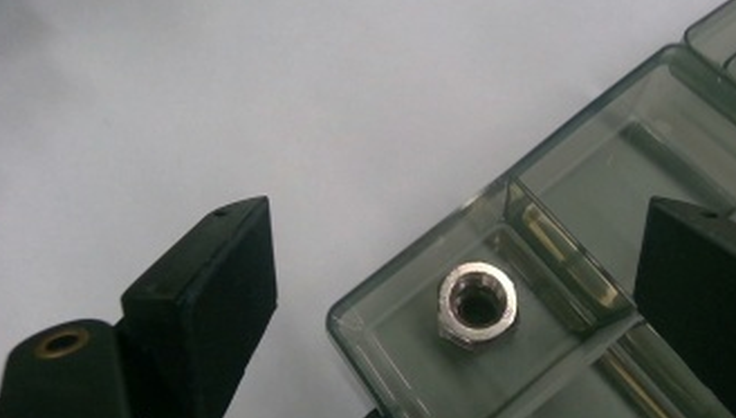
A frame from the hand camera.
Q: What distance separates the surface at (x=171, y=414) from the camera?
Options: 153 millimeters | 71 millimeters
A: 71 millimeters
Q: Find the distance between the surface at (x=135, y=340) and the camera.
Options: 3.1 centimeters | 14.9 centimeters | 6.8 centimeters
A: 6.8 centimeters
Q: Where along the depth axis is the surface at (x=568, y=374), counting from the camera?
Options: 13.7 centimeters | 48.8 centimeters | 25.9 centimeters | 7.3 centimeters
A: 13.7 centimeters
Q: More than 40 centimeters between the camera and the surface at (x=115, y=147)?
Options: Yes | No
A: No
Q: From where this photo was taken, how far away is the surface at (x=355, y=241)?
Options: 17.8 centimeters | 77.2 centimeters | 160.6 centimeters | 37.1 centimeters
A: 17.8 centimeters
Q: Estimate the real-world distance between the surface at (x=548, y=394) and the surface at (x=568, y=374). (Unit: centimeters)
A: 1.4 centimeters
